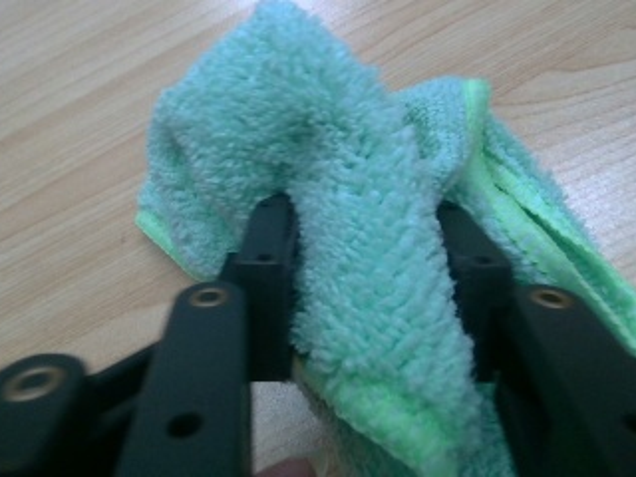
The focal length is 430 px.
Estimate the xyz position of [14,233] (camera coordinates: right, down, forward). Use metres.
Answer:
(-0.108, -0.002, 0.155)

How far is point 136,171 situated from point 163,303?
0.174 feet

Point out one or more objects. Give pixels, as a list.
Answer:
- mint-green terry cloth [354, 227]

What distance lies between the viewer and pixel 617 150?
0.408ft

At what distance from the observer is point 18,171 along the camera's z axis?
167mm

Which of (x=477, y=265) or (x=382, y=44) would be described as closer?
(x=477, y=265)

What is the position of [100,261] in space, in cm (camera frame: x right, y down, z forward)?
(-7.2, 0.8, 14.3)

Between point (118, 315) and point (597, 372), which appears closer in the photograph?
point (597, 372)

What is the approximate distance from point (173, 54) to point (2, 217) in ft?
0.30

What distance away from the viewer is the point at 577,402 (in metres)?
0.05

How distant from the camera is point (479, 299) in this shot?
0.07 m

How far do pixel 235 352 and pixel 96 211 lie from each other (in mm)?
115

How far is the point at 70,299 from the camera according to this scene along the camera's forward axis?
0.14 metres

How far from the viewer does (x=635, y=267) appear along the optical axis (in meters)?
0.11

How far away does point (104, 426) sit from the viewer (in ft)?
0.20

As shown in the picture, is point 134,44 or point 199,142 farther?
point 134,44

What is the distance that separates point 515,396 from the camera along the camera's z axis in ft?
0.22

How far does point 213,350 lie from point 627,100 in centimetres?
14.3
